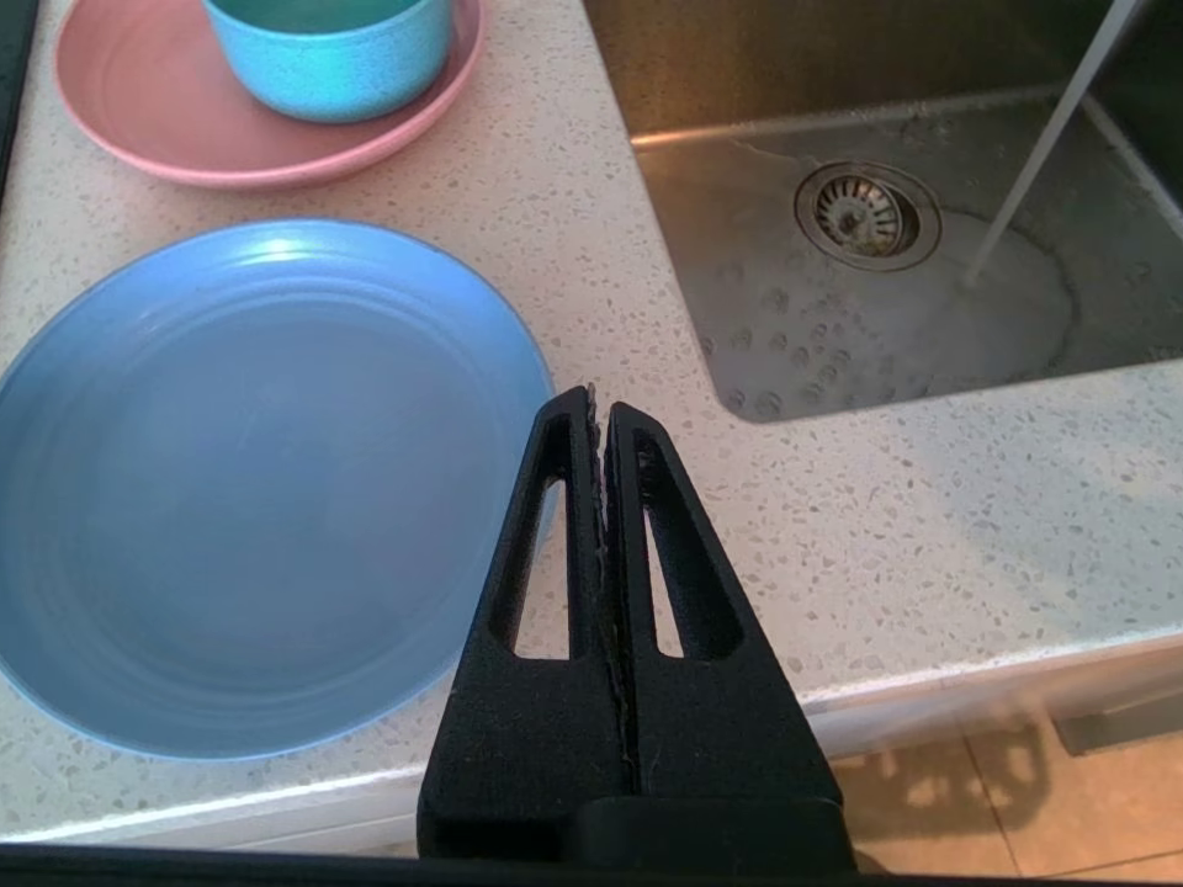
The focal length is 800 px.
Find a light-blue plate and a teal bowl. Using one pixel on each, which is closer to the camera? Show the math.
Light-blue plate: pixel (240, 479), depth ≈ 29.5 cm
Teal bowl: pixel (332, 57), depth ≈ 33.6 cm
Compare the depths: 29.5 < 33.6
Closer to the camera: light-blue plate
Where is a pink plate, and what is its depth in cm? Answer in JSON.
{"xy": [153, 97], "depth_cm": 38.7}
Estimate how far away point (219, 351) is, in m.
0.317
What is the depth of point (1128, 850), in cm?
80.6
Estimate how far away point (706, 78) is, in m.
0.639
